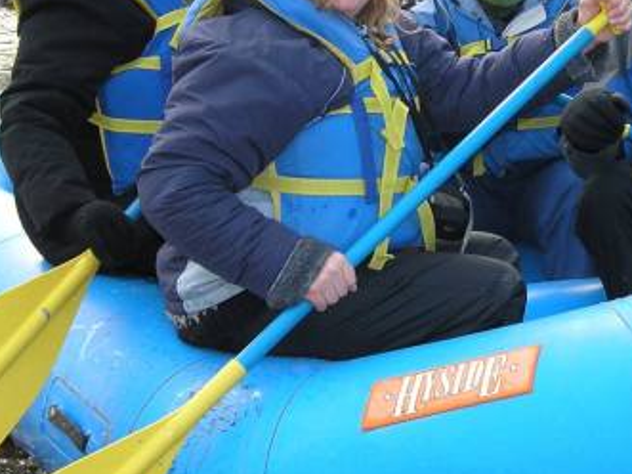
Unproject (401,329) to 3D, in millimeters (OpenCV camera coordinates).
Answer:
(167, 180, 2516)

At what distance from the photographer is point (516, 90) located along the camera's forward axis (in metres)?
2.78

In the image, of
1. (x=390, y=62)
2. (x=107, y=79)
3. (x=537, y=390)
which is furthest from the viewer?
(x=107, y=79)

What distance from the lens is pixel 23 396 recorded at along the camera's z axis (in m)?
2.83

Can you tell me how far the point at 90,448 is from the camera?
8.89 feet

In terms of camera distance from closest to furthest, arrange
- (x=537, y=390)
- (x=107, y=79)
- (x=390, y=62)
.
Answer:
(x=537, y=390) → (x=390, y=62) → (x=107, y=79)

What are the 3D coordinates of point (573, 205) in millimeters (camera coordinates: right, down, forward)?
(709, -86, 3518)

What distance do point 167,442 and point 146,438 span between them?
0.06 metres

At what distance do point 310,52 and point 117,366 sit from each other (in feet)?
2.60

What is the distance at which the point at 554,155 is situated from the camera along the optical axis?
358cm

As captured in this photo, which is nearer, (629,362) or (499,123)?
(629,362)

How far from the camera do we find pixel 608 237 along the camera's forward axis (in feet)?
9.33

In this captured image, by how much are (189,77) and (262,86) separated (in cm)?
14

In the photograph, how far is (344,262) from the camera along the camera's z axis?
235 centimetres

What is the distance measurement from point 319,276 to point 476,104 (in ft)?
2.83

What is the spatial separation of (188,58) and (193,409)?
2.13 ft

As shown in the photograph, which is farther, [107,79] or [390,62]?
[107,79]

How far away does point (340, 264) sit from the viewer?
234cm

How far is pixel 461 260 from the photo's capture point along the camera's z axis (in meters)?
2.56

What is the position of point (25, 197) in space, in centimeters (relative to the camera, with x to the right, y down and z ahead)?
(-64, -9, 294)

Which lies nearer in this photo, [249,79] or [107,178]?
[249,79]

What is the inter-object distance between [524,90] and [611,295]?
0.53 m

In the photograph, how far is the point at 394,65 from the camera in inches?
103
